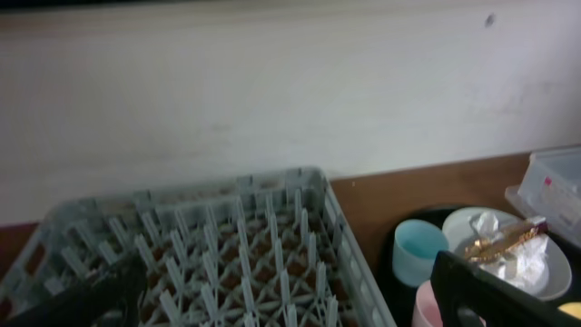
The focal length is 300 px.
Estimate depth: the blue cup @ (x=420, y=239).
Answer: 47.3 cm
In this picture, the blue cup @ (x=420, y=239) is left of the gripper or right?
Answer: Right
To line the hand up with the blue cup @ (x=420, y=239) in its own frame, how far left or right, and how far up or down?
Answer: Right 20.9 cm; down 24.4 cm
